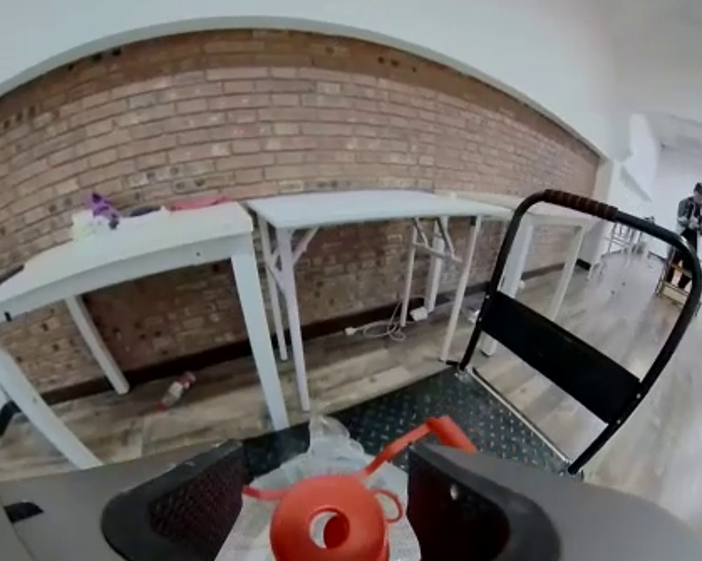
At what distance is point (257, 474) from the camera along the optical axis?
0.51 meters

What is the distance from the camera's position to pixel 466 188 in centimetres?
149.6

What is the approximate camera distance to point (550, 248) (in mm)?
2280

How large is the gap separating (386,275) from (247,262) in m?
1.02

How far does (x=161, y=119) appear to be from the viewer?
2.370 feet

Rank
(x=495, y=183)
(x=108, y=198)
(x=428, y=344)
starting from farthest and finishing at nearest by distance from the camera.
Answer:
(x=495, y=183) → (x=428, y=344) → (x=108, y=198)

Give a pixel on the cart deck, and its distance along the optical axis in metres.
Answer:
[421,396], 0.788 metres

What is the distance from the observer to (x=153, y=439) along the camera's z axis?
0.69m

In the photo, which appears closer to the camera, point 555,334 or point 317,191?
point 555,334

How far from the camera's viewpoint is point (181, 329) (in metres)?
1.00

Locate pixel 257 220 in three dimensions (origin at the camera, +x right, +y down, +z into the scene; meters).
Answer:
(-0.381, -0.258, 1.002)

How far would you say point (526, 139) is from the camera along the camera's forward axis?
5.275 feet

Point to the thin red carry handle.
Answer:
[402, 439]

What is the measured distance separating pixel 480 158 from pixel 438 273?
0.77 meters

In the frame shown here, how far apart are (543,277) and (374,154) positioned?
88.24 inches

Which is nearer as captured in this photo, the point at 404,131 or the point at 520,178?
the point at 404,131

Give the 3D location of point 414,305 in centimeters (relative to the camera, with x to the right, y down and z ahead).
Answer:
(40.9, 15.5, 160.6)

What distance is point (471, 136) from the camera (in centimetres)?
138.1

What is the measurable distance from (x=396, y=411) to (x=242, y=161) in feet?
3.51
